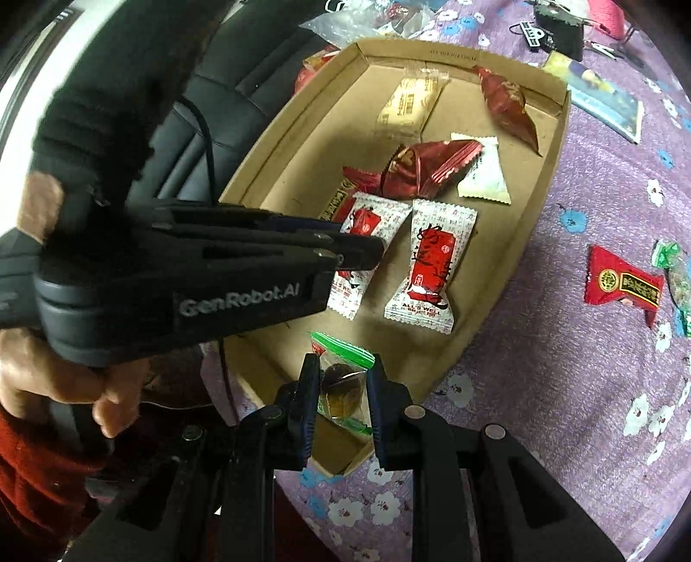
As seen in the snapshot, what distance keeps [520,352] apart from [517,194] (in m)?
0.10

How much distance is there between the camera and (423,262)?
0.448ft

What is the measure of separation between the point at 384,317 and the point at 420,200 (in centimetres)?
7.4

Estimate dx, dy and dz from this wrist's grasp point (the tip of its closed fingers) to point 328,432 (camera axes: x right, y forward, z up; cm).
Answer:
(-1.0, 2.7, -5.4)

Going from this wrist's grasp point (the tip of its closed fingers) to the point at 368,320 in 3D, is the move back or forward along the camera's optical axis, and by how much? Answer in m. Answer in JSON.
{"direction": "forward", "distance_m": 0.036}

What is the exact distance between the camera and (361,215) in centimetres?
14.9

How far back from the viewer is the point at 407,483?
0.433ft

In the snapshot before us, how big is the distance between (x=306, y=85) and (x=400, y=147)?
0.369 ft

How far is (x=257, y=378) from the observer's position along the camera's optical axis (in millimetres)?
167

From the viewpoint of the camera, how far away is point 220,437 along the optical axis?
7.0 cm

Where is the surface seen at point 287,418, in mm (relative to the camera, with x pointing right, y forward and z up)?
(-18, 79, -41)

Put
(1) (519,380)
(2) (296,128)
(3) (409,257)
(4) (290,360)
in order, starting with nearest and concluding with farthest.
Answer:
(1) (519,380) < (3) (409,257) < (4) (290,360) < (2) (296,128)

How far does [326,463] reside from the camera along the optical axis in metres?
0.13

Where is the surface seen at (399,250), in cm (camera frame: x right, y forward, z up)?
(3.6, 16.3, 2.6)

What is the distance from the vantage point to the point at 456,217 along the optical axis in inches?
5.52

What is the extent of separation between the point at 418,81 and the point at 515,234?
0.508 ft

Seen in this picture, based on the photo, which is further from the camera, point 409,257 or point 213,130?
point 213,130

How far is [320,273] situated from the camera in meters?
0.07

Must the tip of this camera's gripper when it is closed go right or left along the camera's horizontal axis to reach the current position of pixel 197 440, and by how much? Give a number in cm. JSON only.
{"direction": "left", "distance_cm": 4.5}

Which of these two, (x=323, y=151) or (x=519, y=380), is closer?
(x=519, y=380)

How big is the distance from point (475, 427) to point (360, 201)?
0.15m

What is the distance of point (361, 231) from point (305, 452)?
0.12 meters

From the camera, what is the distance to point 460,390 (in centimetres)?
13.4

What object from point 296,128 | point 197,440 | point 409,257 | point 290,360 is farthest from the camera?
point 296,128

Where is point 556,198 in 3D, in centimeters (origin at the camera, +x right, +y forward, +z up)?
(13.8, 12.3, 6.1)

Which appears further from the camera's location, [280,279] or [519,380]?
[519,380]

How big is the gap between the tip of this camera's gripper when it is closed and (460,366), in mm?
67
